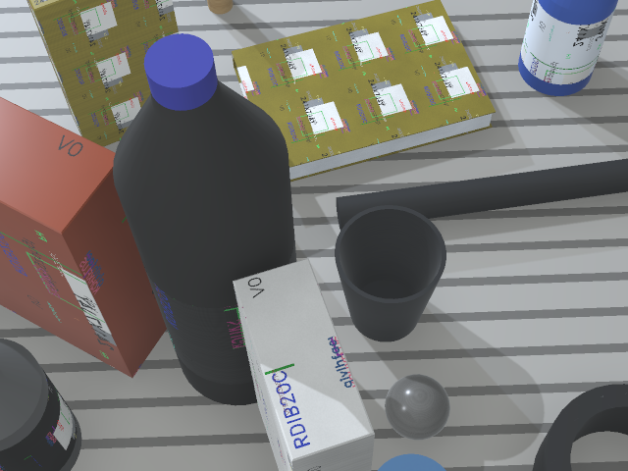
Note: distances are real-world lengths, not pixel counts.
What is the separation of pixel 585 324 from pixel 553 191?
0.332ft

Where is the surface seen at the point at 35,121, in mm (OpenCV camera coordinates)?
(-153, -63, 544)

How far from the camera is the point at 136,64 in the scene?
2.369 ft

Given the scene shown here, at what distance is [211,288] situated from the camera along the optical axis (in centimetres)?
51.9

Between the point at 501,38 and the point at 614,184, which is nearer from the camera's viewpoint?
the point at 614,184

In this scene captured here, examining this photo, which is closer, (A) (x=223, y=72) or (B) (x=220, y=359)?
(B) (x=220, y=359)

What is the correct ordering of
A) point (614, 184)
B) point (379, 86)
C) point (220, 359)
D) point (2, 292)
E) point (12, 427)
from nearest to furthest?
point (12, 427)
point (220, 359)
point (2, 292)
point (614, 184)
point (379, 86)

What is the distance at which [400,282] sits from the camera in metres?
0.710

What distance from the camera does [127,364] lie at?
2.179 ft

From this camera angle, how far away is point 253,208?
47.3 centimetres

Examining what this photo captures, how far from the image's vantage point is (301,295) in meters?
0.503

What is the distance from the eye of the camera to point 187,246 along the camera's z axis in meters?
0.479

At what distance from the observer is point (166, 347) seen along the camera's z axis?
0.696 meters

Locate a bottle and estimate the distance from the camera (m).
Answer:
[204, 208], 0.463 m

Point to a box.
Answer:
[302,373]

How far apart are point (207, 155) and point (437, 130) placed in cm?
35.0

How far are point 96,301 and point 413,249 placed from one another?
21.9 cm

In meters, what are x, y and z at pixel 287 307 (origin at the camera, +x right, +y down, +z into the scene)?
(-0.013, 0.037, 0.499)

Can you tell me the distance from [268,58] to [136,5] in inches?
5.84
